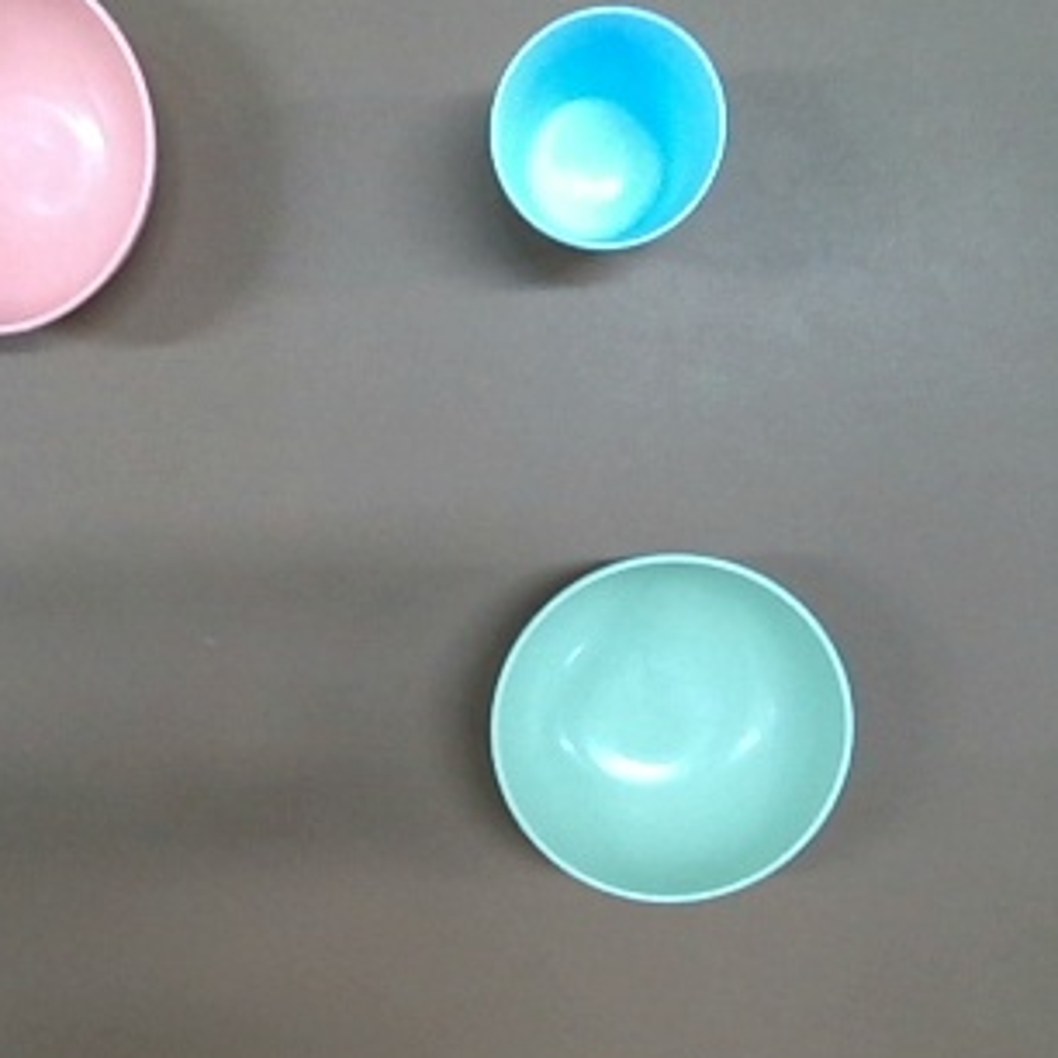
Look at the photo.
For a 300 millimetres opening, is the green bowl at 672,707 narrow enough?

Yes

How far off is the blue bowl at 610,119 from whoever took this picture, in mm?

505 millimetres

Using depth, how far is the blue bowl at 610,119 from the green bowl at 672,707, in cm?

23.0 centimetres

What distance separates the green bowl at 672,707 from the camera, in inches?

21.5 inches

